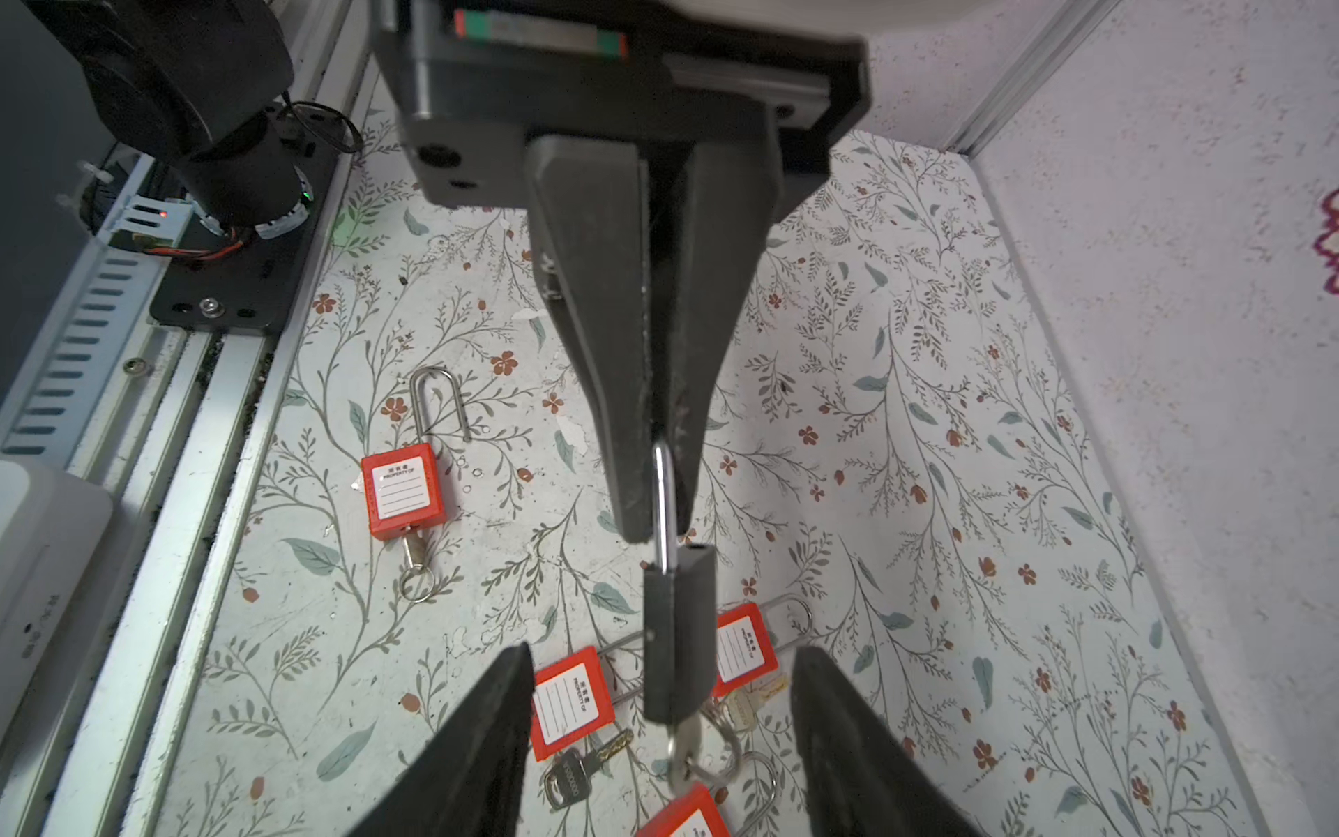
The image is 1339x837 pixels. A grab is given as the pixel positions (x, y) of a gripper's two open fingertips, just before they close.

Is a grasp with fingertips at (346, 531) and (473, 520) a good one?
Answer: Yes

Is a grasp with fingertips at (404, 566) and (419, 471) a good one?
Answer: No

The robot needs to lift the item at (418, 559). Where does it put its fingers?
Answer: [[356, 529], [464, 499]]

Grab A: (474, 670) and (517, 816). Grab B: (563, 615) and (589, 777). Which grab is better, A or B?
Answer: B

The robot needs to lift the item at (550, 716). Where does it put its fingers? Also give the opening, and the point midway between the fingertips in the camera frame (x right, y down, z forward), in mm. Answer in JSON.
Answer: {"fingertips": [[508, 753], [614, 650]], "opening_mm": 73, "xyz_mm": [-58, 159, 271]}

